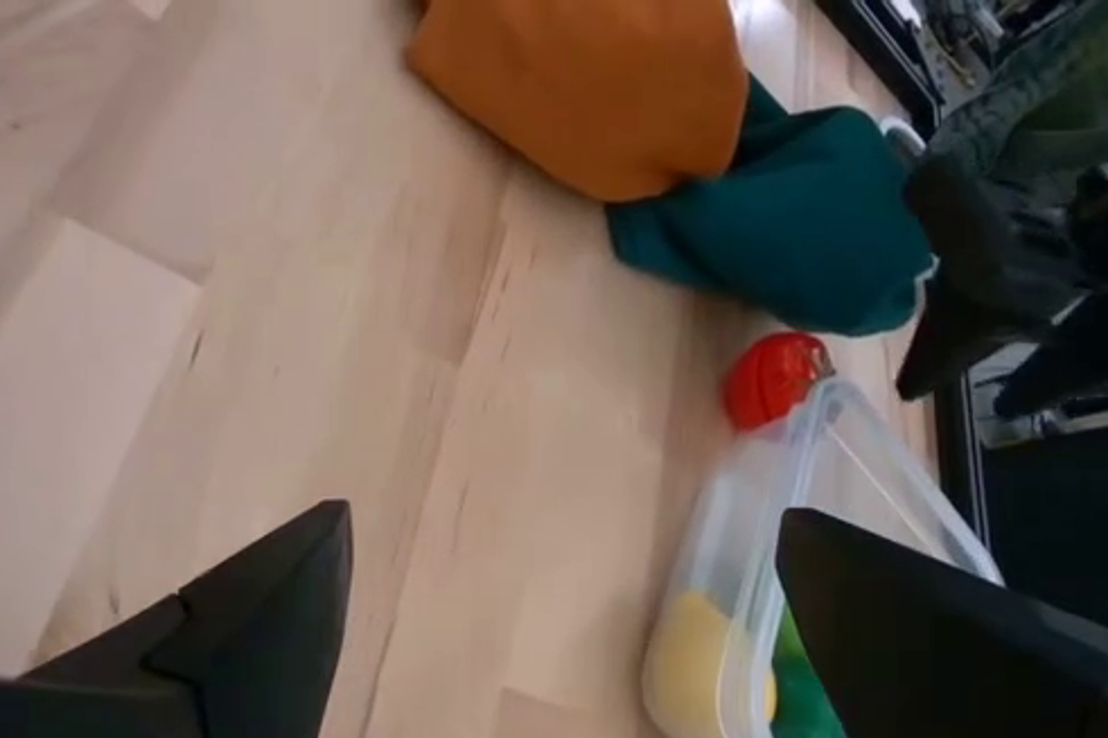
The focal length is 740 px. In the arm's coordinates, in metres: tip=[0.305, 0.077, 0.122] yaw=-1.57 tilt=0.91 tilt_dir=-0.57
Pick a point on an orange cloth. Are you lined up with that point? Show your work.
Orange cloth: at (601, 80)
Where the gripper would land if lowered straight down: (266, 616)
Gap right in the picture ≈ 0.091 m
Gap up in the picture ≈ 0.208 m
Picture right, in the arm's axes = (cos(yaw), sin(yaw)) = (cos(-1.57), sin(-1.57)) = (0.001, -1.000)
Picture up, in the arm's axes = (-sin(yaw), cos(yaw)) = (1.000, 0.001)
Move = gap right · picture right + gap up · picture up = 0.091 · (0.001, -1.000) + 0.208 · (1.000, 0.001) = (0.208, -0.091) m
Target = tip + move = (0.305, 0.077) + (0.208, -0.091) = (0.513, -0.014) m
Distance to move = √(0.208² + (-0.091)²) = 0.227 m
Lined up (within 0.02 m)? 0.227 ≥ 0.02, so no
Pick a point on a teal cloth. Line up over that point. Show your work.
Teal cloth: at (797, 235)
Where the gripper would land if lowered straight down: (266, 616)
Gap right in the picture ≈ 0.216 m
Gap up in the picture ≈ 0.184 m
Picture right, in the arm's axes = (cos(yaw), sin(yaw)) = (cos(-1.57), sin(-1.57)) = (0.001, -1.000)
Picture up, in the arm's axes = (-sin(yaw), cos(yaw)) = (1.000, 0.001)
Move = gap right · picture right + gap up · picture up = 0.216 · (0.001, -1.000) + 0.184 · (1.000, 0.001) = (0.184, -0.216) m
Target = tip + move = (0.305, 0.077) + (0.184, -0.216) = (0.489, -0.139) m
Distance to move = √(0.184² + (-0.216)²) = 0.284 m
Already lined up (within 0.02 m)? 0.284 ≥ 0.02, so no
